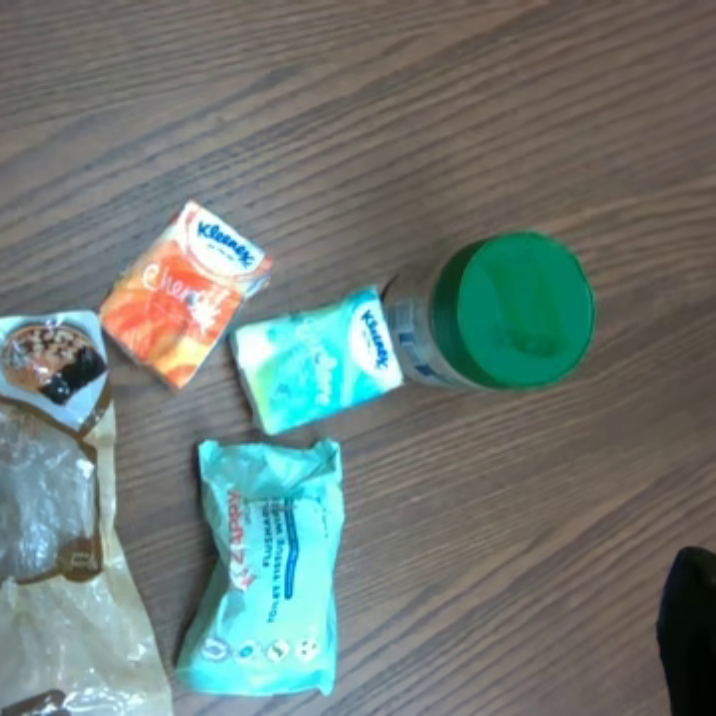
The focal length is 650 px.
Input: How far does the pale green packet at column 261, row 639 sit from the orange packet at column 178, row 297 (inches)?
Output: Around 6.3in.
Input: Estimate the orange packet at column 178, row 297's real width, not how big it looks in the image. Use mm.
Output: Around 49mm.
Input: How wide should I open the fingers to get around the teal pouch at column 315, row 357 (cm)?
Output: Around 5.0cm.
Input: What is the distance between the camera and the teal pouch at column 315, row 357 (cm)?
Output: Around 30.1cm.
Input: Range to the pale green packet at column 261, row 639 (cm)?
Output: Around 29.7cm.
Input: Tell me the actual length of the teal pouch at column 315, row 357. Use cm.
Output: Around 7.3cm.
